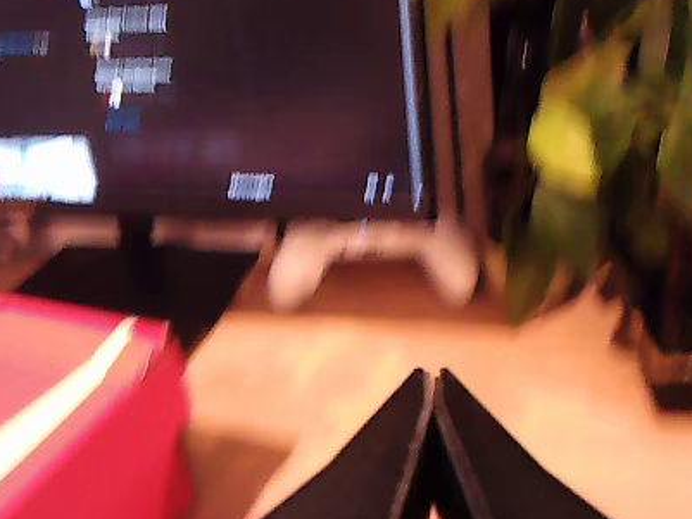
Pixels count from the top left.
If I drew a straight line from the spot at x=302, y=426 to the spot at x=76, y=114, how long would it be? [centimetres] About 23.4 centimetres.
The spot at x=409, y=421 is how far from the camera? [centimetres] It's 11.0 centimetres away.
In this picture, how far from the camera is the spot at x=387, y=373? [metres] The spot at x=387, y=373 sits about 0.521 metres away.
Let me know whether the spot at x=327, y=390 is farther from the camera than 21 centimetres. Yes.
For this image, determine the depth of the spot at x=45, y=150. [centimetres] Estimated at 51.0 centimetres.
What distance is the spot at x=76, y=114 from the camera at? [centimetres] I'd say 49.0 centimetres.
